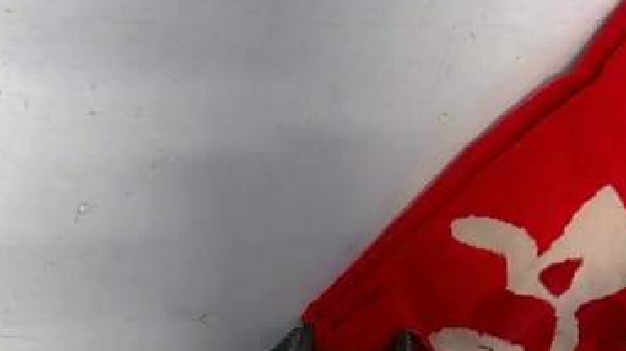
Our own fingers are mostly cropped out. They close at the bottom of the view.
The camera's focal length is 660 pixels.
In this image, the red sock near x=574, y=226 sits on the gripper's right.
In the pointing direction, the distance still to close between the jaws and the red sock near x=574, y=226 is 29 mm.
